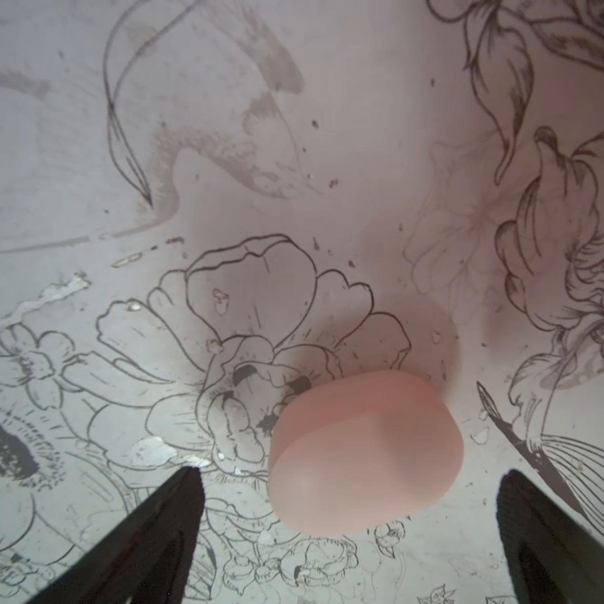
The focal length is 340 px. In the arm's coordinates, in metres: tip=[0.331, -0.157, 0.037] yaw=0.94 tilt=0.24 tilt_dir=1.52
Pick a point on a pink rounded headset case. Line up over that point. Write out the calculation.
Pink rounded headset case: pixel (363, 451)
Spot straight below the gripper: (349, 476)
Error right in the picture ~ 0.004 m
Error up in the picture ~ 0.008 m
Picture right, in the arm's axes = (cos(yaw), sin(yaw)) = (cos(0.94), sin(0.94)) = (0.590, 0.808)
Picture up, in the arm's axes = (-sin(yaw), cos(yaw)) = (-0.808, 0.590)
Move = error right * picture right + error up * picture up = 0.004 * (0.590, 0.808) + 0.008 * (-0.808, 0.590) = (-0.004, 0.008) m
Target = tip + move = (0.331, -0.157) + (-0.004, 0.008) = (0.327, -0.149) m
Distance to move = sqrt((-0.004)**2 + 0.008**2) = 0.009 m
Lined up before the move (within 0.02 m)? 0.009 < 0.02, so yes
